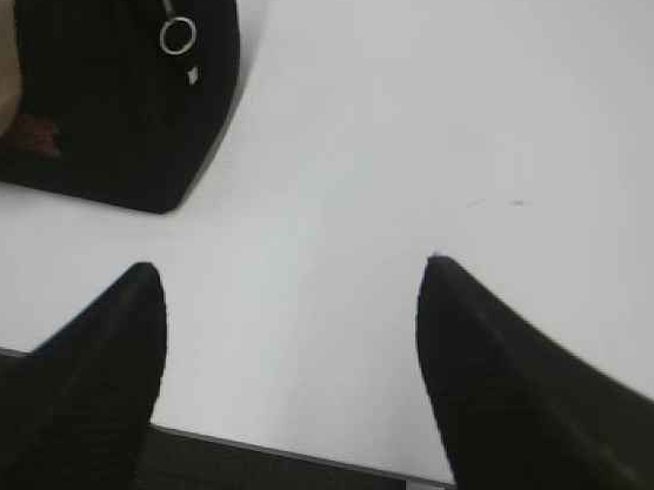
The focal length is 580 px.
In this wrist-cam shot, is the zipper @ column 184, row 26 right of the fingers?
no
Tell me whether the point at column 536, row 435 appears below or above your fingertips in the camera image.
Below.
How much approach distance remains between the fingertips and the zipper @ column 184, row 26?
10.2 inches forward.
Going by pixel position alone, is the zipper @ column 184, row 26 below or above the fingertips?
Above.
